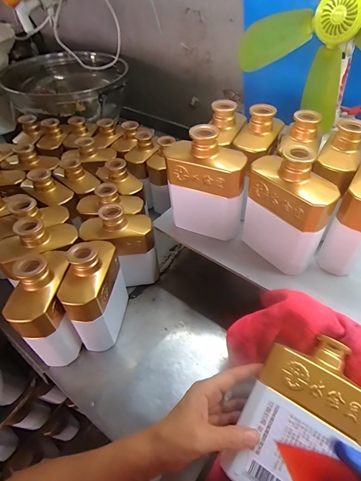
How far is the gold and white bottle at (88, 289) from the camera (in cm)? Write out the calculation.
Edge pixels: (77, 243), (105, 351)
Actual size ≈ 16.6 cm
Size in pixels = √((105 − 77)² + (351 − 243)²) = 112 px
Focal length ≈ 270 px
Depth = focal length × actual size / size in pixels = 270 × 16.6 / 112 = 40.0 cm
